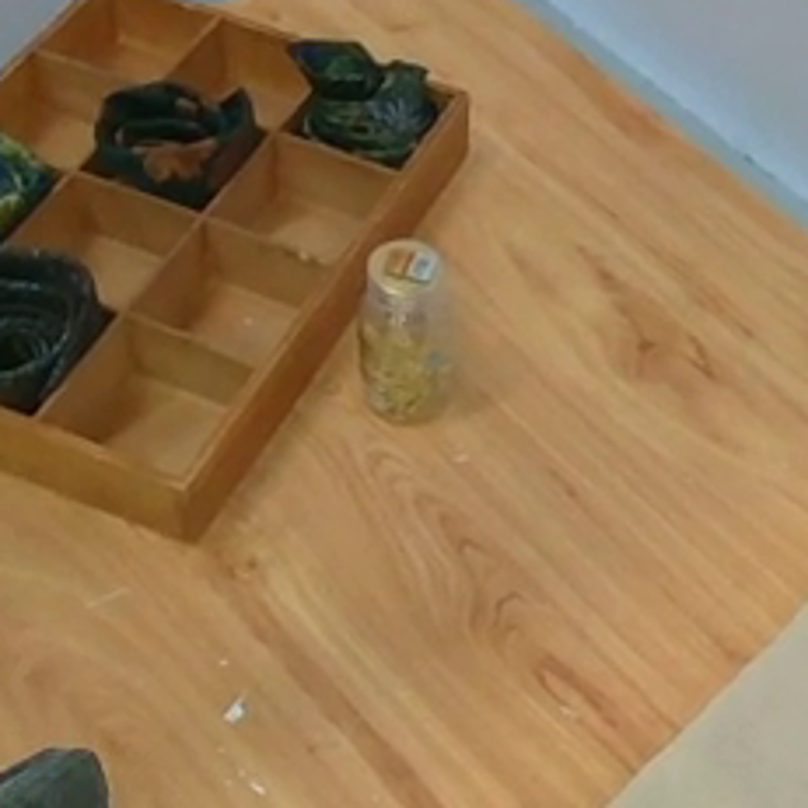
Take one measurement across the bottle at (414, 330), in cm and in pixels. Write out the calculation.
Real span ≈ 4.6 cm
Endpoints: (362, 330), (449, 330)
Span in the image = 449 − 362 = 87 px
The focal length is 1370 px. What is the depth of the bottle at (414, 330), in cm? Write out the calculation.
Depth = focal length × real span / span in the image = 1370 × 4.6 / 87 = 72.4 cm
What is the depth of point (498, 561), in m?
0.709
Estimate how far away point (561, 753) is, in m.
0.652
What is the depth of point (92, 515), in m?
0.703
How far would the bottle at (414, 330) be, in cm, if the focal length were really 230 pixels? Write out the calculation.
Depth = focal length × real span / span in the image = 230 × 4.6 / 87 = 12.2 cm
